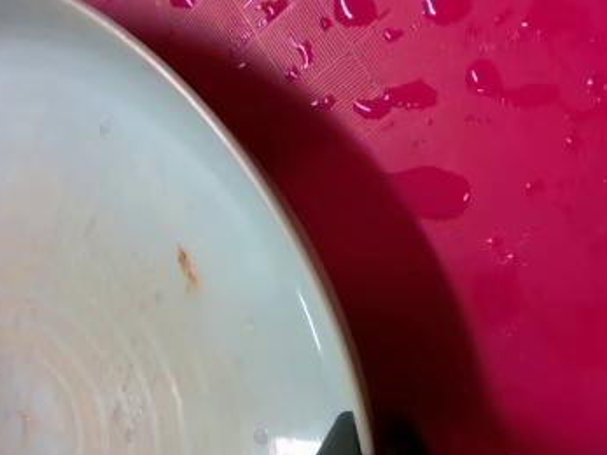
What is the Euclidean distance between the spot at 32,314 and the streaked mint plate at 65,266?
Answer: 0.6 inches
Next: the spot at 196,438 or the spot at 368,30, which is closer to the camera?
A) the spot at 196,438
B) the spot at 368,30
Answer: B
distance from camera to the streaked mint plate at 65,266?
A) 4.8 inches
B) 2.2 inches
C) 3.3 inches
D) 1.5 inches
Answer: A
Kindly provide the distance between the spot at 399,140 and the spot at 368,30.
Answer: 0.7 inches
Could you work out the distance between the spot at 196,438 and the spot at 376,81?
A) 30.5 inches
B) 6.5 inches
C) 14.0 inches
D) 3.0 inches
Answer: D
